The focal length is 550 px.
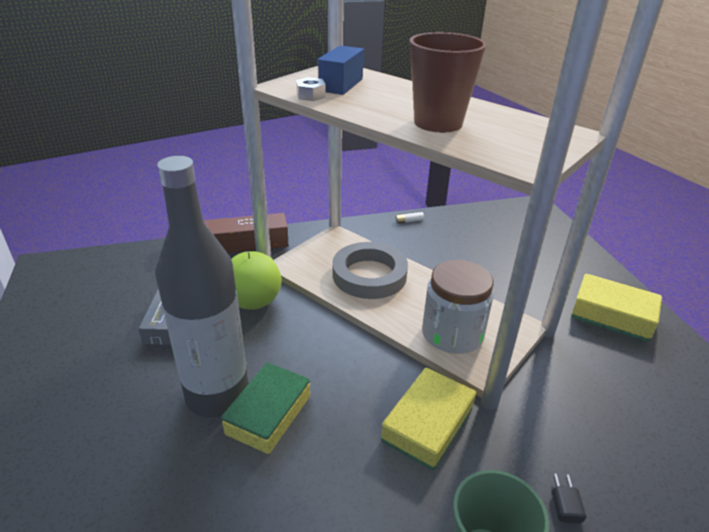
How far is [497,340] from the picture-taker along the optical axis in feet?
1.946

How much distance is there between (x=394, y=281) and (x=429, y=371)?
17.2 cm

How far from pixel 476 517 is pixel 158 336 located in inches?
17.53

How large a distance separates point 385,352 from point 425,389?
0.341 feet

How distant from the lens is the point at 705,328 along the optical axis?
2.121 m

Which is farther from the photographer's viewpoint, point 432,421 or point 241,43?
point 241,43

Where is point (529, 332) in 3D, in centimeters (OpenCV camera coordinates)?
(23.8, 9.0, 74.2)

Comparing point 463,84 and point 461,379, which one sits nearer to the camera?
point 463,84

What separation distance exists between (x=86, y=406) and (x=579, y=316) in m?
0.656

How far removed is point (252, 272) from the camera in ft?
2.423

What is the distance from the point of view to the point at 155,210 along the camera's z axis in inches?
107.81

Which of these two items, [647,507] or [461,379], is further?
[461,379]

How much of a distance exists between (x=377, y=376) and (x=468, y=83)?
360 mm

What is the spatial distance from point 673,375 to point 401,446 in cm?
37.9

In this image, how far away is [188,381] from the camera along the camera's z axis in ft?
1.970

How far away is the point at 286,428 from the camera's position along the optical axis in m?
0.616

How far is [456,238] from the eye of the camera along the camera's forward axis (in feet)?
3.120

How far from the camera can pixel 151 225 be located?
2.624 metres

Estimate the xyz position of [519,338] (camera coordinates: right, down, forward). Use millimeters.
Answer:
(221, 97, 732)

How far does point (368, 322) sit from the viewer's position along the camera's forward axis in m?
0.750

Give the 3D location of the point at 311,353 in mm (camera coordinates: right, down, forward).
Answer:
(-56, 115, 717)
